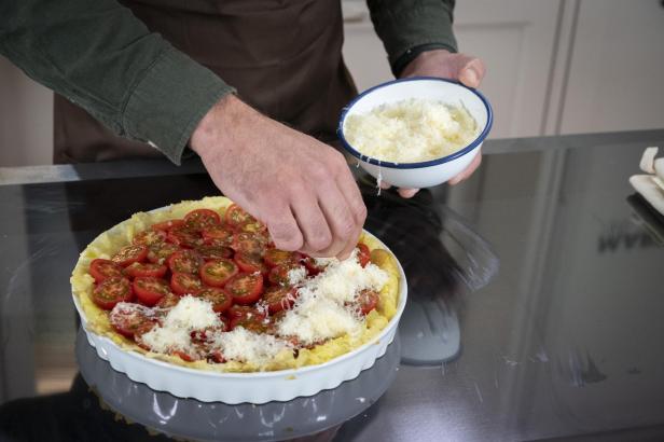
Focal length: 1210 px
Q: how big is the quiche lengthwise
A: around 27.0 cm
Q: How long do you think the golden pastry crust is?
A: around 26.3 cm
Q: How wide is the halved cherry tomato located at (132, 319) from the gripper's point of view?
A: around 3.7 cm
Q: Grasp planning: width of the white bowl?
A: around 14.5 cm
Q: Can you see whether the halved cherry tomato located at (132, 319) or the white bowl is farther from the camera?
A: the white bowl
